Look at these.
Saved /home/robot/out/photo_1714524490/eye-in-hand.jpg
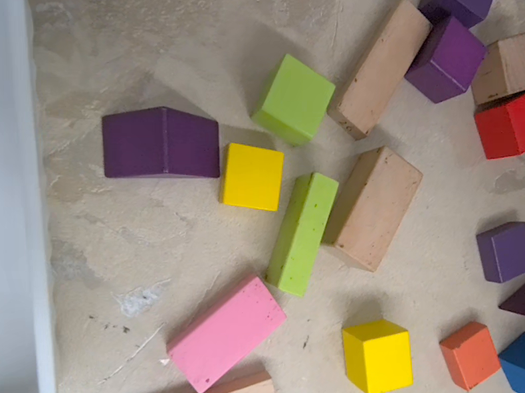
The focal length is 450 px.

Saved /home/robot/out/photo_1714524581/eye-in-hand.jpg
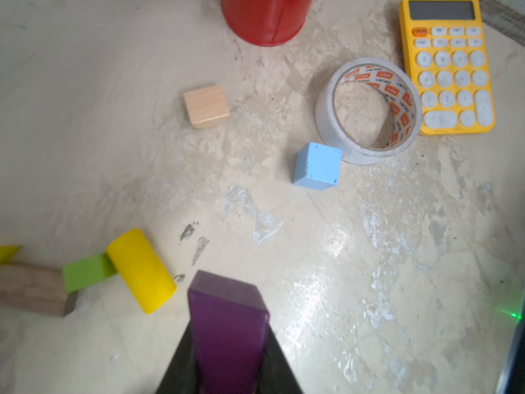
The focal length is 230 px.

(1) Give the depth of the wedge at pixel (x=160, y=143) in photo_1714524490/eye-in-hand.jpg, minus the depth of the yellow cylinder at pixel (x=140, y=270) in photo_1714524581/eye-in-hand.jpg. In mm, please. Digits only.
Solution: 33
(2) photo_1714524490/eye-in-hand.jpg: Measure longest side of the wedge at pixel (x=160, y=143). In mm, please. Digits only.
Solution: 55
